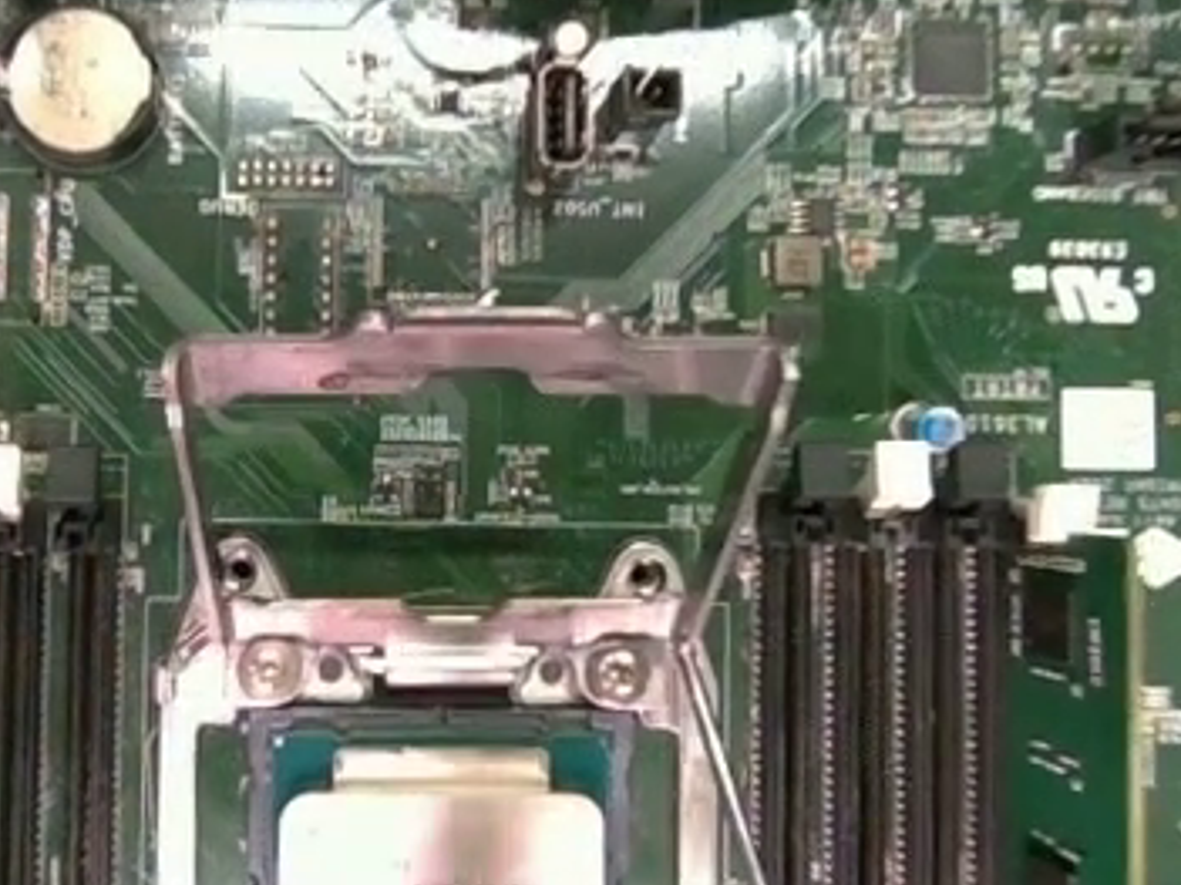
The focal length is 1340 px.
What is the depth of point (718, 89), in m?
0.19
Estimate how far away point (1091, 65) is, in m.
0.19
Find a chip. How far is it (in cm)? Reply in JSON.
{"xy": [950, 48], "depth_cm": 19.2}
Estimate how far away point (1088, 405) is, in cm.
19.0
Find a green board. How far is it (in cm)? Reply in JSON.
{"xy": [1011, 186], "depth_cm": 19.1}
